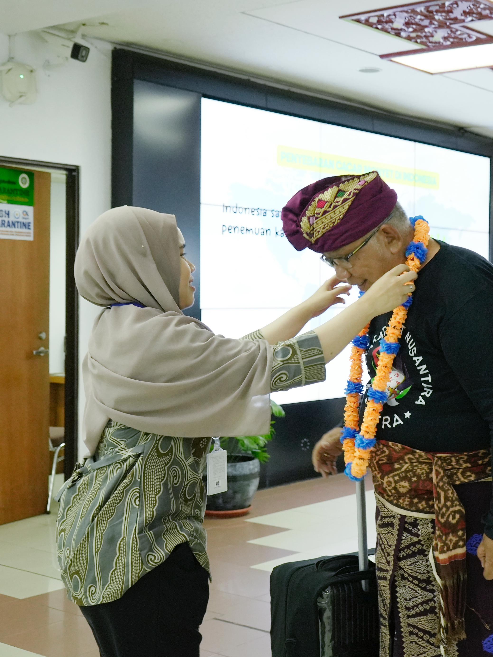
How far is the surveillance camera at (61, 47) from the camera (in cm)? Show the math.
Edges: (40, 34), (90, 50)
Physical size ≈ 32.6 cm
Size in the image = √((90 - 40)² + (50 - 34)²) = 52 px
Focal length ≈ 860 px
Depth = focal length · physical size / size in the image = 860 · 32.6 / 52 = 539.2 cm
